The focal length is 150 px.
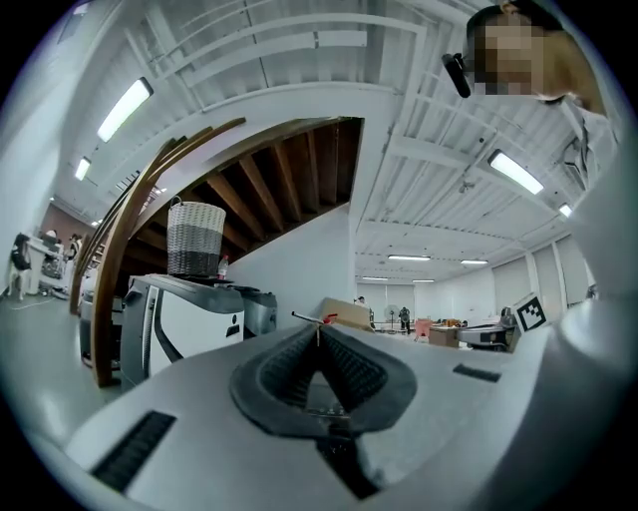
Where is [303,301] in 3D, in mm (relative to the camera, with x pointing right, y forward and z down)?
(-177, 1852, 614)

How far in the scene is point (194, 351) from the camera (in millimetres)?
486

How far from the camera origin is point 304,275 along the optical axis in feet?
6.360

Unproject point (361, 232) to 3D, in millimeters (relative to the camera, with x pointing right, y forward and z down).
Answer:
(898, 2998, -442)

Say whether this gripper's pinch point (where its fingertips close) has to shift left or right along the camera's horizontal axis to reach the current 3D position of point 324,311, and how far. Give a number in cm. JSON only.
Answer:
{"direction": "right", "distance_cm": 7.4}

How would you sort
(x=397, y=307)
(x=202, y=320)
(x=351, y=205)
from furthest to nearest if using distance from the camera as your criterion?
(x=397, y=307)
(x=351, y=205)
(x=202, y=320)

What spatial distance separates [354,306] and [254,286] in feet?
4.314

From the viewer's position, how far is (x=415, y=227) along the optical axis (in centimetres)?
286.9

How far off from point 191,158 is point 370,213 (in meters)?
2.625

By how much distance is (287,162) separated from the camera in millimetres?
1229

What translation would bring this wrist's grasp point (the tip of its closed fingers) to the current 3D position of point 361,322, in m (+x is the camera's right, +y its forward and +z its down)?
(0.497, 1.498, 0.746)

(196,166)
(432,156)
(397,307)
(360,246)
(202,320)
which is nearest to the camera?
(202,320)

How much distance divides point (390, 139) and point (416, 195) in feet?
4.313

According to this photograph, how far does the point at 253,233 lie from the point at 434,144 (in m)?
2.250

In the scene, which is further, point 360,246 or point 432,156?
point 360,246

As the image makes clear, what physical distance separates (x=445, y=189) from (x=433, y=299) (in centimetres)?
525.2

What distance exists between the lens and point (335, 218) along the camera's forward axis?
2163 mm

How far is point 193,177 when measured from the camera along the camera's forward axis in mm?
814

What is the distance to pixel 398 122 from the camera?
86.0cm

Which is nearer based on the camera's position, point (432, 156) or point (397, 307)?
point (432, 156)

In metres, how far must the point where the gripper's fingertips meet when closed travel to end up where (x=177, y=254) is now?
0.982

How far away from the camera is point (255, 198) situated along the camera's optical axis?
4.333 feet

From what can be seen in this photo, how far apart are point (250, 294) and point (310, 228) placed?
3.965 feet

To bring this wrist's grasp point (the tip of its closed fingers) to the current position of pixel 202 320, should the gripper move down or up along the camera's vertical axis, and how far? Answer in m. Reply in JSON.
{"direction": "down", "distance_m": 0.251}

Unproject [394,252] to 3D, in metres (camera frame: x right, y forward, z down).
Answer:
(2.215, 4.069, -0.045)

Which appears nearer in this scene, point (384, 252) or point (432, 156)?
point (432, 156)

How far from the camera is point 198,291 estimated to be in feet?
1.951
